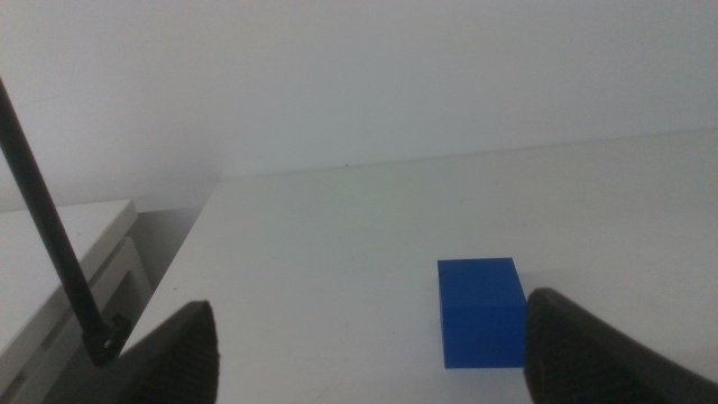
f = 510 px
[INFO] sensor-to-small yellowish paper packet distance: no small yellowish paper packet visible
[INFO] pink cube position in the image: no pink cube in this image
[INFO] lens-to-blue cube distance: 305 mm
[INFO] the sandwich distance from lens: sandwich not found
